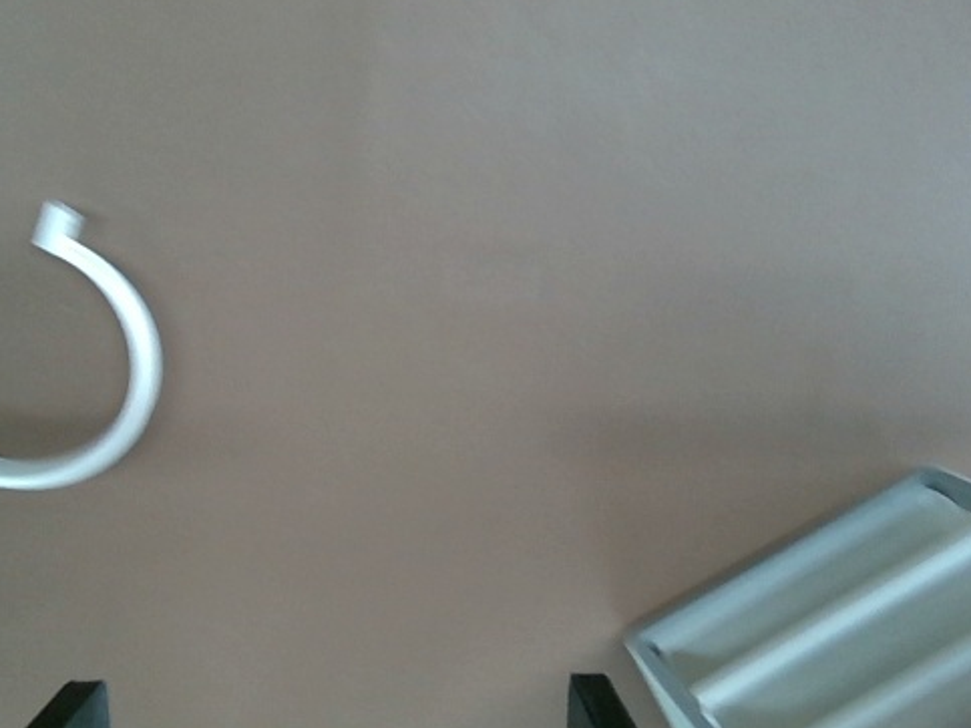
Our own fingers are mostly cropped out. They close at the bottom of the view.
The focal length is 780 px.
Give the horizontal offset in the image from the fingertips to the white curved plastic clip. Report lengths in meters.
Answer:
left by 0.188
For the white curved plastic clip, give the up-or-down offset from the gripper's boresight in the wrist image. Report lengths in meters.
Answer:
up by 0.135
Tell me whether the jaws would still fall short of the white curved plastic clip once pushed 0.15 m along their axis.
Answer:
yes
